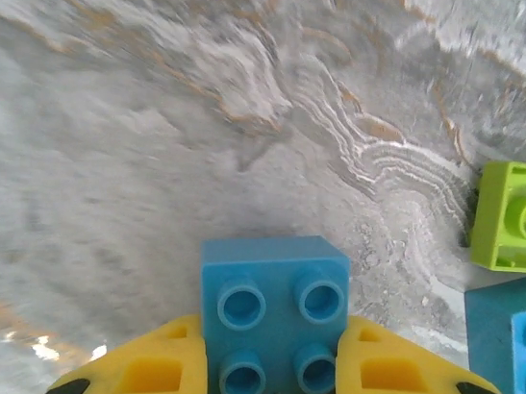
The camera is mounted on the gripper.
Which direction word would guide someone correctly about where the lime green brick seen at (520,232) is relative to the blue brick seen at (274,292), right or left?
Right.

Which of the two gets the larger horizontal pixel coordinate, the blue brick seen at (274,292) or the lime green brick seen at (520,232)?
The lime green brick.

